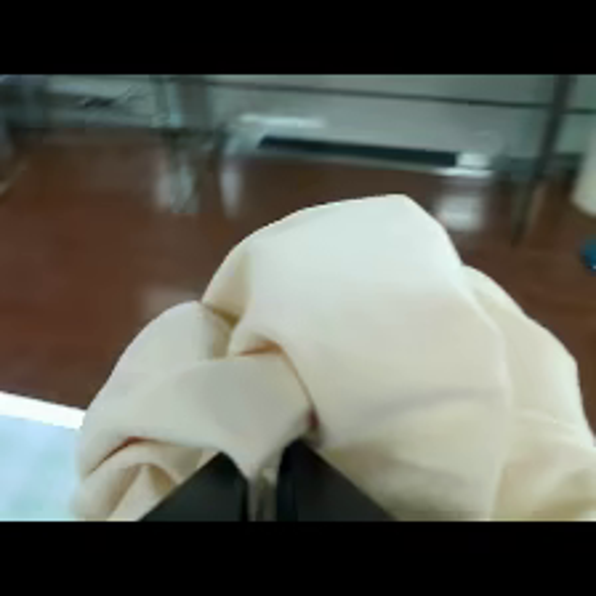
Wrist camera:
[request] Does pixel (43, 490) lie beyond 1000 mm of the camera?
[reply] nope
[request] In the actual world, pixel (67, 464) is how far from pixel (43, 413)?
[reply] ~93 mm
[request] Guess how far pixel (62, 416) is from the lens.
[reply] ~818 mm
